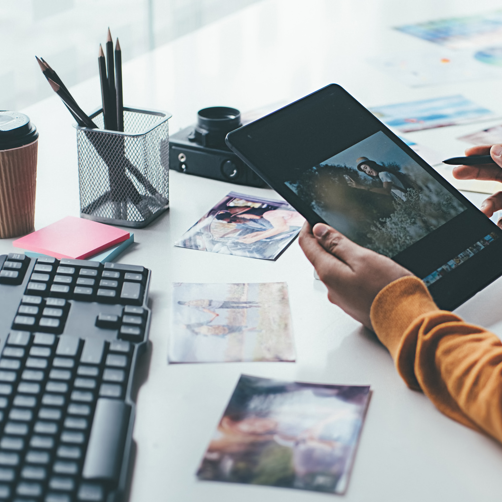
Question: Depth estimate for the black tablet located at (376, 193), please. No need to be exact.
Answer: 86 cm, roughly.

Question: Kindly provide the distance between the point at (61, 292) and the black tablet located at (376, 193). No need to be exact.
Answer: It comes to 26 cm.

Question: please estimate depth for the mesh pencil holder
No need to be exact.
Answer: Maybe 95 cm.

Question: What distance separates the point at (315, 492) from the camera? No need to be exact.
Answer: 68 cm or so.

